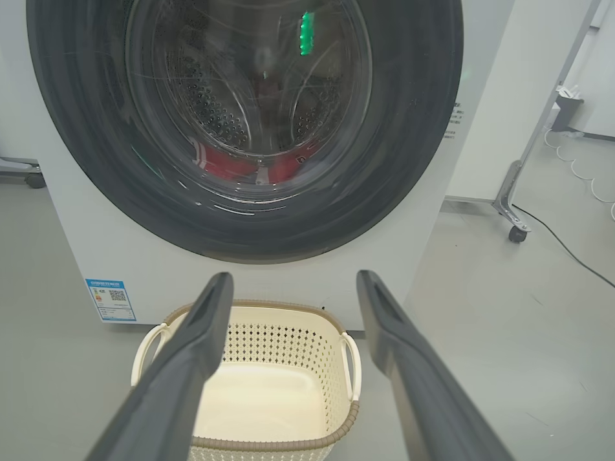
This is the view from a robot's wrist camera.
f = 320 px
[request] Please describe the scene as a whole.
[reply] A white front-loading machine with a large dark round door stands on a smooth grey floor, with something red visible behind the glass. A cream-coloured perforated basket with a brownish rim rests in front of it, and two grey gripper fingers extend into the view from below. White structures on wheeled supports and some cables are visible in the background.
[request] How far away from the viewer does the point at (245, 127) sit (metres)? A rough figure will do.
[reply] 0.46 m
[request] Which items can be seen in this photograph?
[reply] A washing machine, a basket, two gripper fingers, a blue and white label, wheeled supports and cables are in view.
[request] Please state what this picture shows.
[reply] The picture shows two gripper fingers above a cream-coloured basket in front of a white front-loading washing machine.
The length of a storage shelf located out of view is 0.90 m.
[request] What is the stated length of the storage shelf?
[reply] The stated length of the storage shelf is 0.90 m.
